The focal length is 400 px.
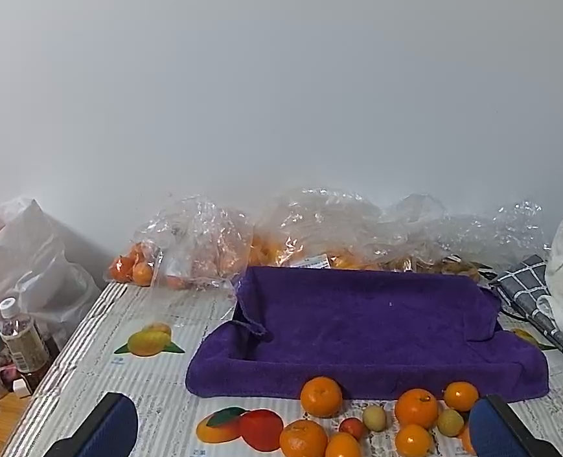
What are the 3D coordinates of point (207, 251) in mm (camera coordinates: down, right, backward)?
(32, -108, -577)

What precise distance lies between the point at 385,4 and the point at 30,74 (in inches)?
24.07

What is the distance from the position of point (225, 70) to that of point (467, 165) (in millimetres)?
424

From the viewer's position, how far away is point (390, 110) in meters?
0.598

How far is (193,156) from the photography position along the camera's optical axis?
0.643 m

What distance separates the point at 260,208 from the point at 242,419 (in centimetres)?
37.8

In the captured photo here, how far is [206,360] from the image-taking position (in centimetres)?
38.9

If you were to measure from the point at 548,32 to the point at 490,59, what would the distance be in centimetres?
13.7

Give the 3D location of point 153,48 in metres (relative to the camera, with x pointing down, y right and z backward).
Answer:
(-0.294, -0.205, -0.574)

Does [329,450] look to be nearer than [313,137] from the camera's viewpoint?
Yes

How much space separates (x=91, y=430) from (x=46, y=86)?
2.330 feet

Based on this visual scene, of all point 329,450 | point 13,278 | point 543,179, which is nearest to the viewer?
point 329,450

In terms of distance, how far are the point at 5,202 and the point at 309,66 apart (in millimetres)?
643

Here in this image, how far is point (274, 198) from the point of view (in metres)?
0.657

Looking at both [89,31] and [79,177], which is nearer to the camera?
[89,31]

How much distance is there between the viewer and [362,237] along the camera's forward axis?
1.980 ft

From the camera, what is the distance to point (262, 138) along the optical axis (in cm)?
62.7

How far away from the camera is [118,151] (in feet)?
2.114

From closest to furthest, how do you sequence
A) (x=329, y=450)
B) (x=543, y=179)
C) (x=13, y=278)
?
1. (x=329, y=450)
2. (x=13, y=278)
3. (x=543, y=179)

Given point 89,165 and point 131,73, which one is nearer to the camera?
point 131,73

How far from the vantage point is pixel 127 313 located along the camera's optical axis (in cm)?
51.7

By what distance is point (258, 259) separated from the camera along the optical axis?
0.592 metres

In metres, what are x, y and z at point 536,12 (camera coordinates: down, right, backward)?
(-0.387, 0.415, -0.504)
